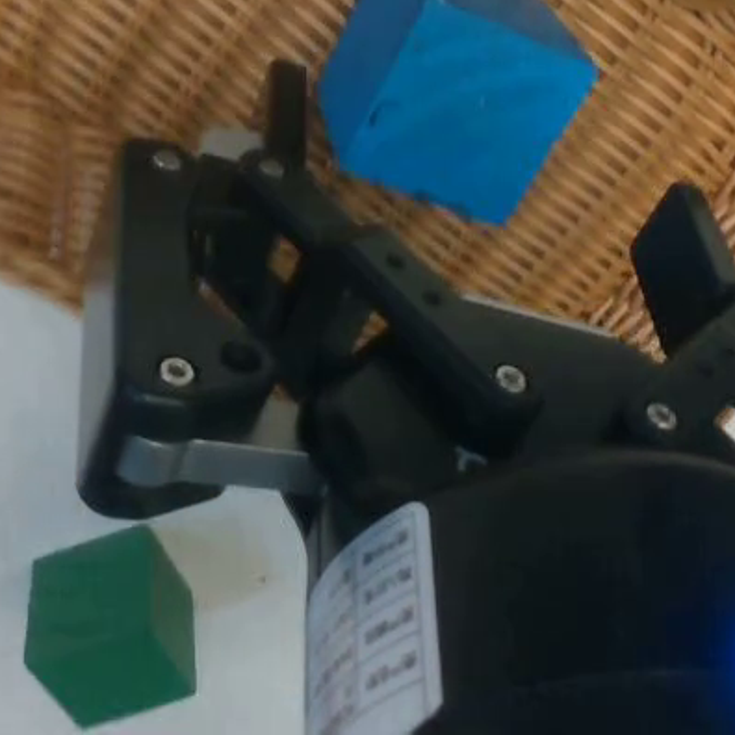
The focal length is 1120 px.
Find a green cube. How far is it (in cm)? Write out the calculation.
Pixel: (110, 628)
Edges: (25, 656), (191, 602)
Apparent size = sqrt((191 - 25)^2 + (656 - 602)^2) = 175 px
Real size ≈ 7.1 cm
Distance from the camera = focal length * real size / apparent size = 1120 * 7.1 / 175 = 45.4 cm
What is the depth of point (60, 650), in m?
0.419
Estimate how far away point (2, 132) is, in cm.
30.5
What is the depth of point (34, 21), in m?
0.306
